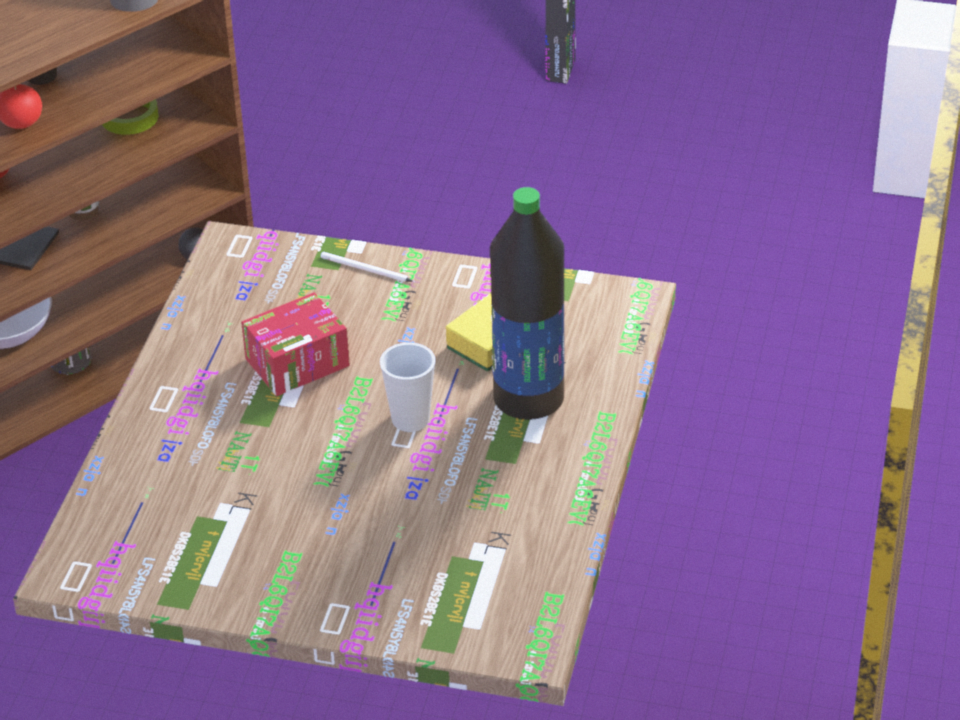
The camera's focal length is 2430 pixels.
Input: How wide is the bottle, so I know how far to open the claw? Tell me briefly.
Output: Roughly 0.09 m.
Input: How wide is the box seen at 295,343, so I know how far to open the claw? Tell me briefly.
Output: Roughly 0.13 m.
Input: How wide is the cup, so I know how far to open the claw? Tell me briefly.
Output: Roughly 0.06 m.
